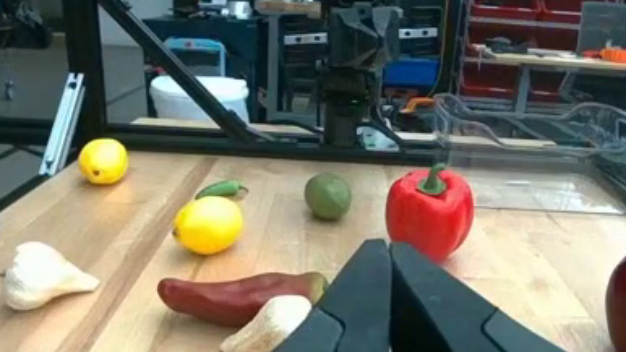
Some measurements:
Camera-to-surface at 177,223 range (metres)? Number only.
0.477

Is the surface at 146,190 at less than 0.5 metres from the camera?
No

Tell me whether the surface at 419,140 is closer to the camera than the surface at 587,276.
No

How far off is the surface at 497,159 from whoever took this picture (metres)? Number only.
0.634

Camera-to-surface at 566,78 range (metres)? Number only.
3.429

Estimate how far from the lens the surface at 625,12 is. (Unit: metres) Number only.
3.338

